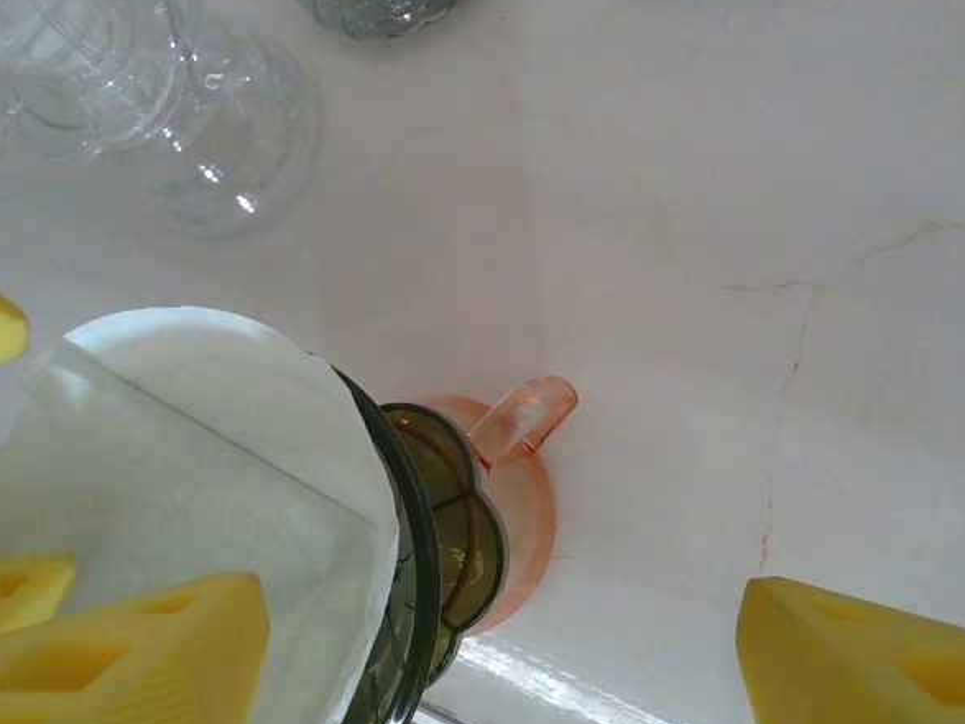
How far is the curved handle in front of your fingers, counting only the gripper's forward direction (mm)? Just the number. 126
